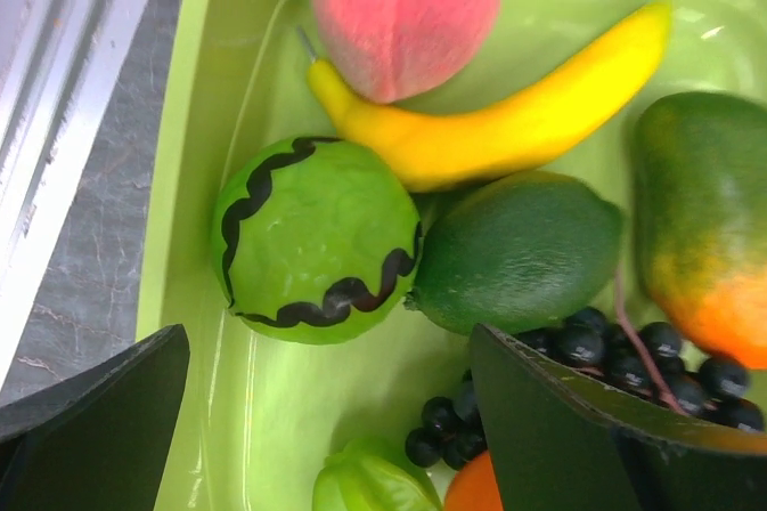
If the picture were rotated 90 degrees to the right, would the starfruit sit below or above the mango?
above
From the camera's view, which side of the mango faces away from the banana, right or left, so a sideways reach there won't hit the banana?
right
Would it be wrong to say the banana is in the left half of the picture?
yes
